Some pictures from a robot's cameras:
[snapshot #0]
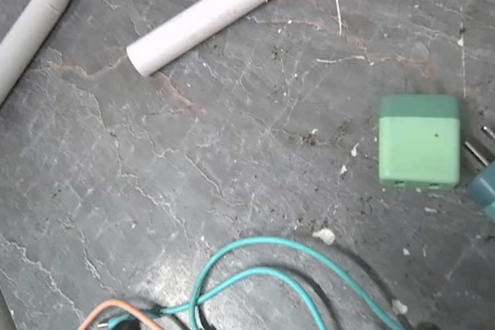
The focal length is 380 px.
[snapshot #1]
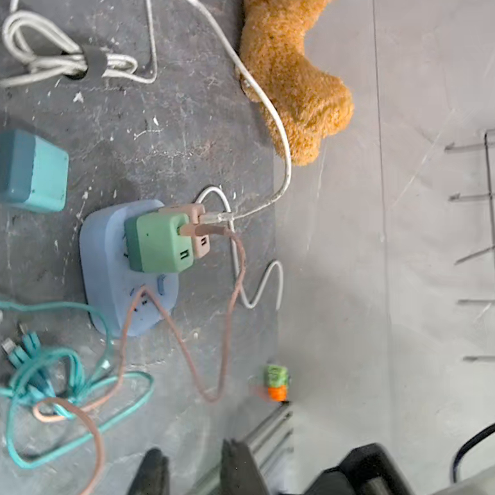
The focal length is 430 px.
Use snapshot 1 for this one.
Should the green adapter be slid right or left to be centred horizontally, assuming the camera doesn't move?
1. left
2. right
2
